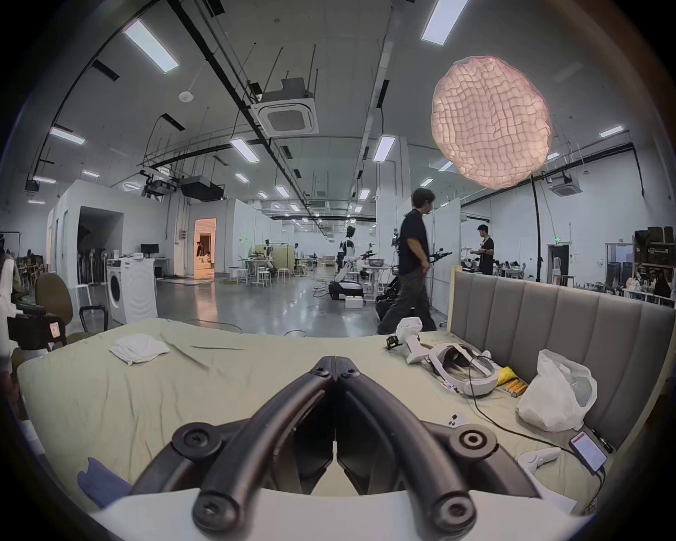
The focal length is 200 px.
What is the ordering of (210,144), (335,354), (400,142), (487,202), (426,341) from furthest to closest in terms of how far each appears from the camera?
(487,202) > (400,142) > (210,144) > (426,341) > (335,354)

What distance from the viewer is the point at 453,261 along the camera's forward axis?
2.558 m

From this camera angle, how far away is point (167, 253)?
5.441 metres

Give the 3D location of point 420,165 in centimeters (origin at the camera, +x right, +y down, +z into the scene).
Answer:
(292.7, -372.4, 608.4)

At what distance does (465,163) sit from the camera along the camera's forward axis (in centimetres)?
102.0

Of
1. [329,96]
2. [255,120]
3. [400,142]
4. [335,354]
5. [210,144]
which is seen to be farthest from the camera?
[400,142]

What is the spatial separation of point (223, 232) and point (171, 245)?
81.48 inches

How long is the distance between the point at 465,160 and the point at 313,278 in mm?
6172

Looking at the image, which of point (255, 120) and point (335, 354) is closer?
point (335, 354)

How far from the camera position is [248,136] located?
394.9 centimetres

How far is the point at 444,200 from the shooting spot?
6953 millimetres

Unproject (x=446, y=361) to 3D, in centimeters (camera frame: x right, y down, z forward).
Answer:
(42.7, 35.9, 66.2)

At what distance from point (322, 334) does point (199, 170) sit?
7.152 meters

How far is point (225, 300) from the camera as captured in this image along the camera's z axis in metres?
3.665

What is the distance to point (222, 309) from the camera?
121.50 inches

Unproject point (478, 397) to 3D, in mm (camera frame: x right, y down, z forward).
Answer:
(437, 397, 440)

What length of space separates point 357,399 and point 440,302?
3.399 m

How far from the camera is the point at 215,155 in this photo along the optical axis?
533.2 cm

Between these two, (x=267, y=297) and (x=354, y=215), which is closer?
(x=267, y=297)

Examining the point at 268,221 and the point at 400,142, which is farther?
the point at 268,221

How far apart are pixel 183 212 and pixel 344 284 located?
6.663 metres

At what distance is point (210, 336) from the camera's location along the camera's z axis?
862 mm

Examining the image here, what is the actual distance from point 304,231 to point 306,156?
280.6 centimetres
